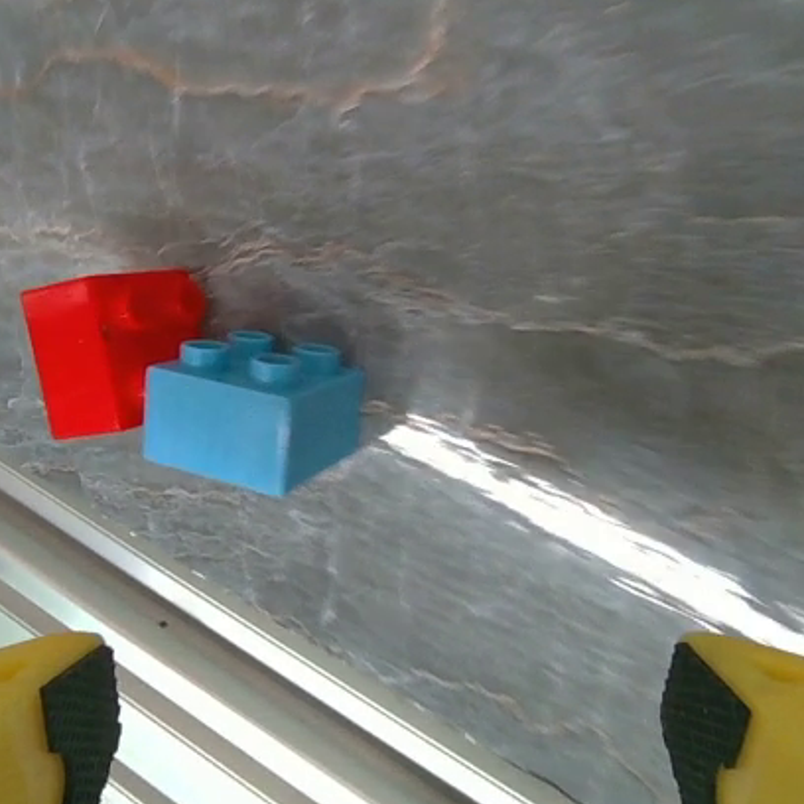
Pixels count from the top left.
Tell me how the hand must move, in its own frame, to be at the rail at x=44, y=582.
97 mm left, then 74 mm down, then 100 mm forward
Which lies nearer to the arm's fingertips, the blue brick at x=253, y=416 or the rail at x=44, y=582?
the blue brick
